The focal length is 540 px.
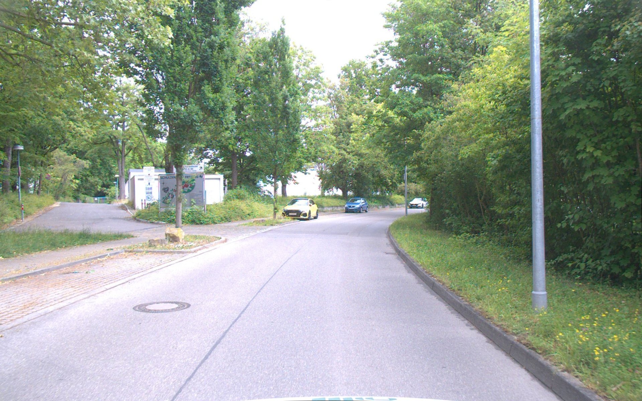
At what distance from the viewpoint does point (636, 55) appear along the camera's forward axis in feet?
21.7

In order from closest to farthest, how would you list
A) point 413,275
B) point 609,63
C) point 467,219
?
point 609,63 < point 413,275 < point 467,219

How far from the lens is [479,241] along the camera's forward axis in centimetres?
1660

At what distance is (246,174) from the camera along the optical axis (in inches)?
1847

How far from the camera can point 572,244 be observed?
10.2m

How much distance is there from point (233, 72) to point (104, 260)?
7.53m

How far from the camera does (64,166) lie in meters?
66.9

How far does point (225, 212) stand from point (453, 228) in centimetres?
1554

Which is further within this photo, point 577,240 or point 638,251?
point 577,240

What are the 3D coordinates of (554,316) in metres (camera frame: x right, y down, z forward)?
(2.36, 1.17, 5.57)

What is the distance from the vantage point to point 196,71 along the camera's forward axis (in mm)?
16725

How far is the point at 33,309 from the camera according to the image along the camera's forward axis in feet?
24.2

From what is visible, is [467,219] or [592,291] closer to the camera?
[592,291]

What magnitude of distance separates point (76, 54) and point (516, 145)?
945cm

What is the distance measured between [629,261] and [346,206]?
4502 centimetres

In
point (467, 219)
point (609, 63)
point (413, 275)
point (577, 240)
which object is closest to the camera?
point (609, 63)

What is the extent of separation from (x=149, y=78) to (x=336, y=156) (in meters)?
36.2

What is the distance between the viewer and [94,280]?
32.5 ft

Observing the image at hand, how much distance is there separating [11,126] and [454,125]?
30069mm

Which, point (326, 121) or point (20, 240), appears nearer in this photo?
point (20, 240)

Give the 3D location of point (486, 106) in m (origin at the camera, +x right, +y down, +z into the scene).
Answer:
(3.38, -1.84, 11.41)

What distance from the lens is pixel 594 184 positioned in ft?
26.0

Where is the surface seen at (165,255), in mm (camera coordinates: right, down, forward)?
(-4261, 1460, 14310)
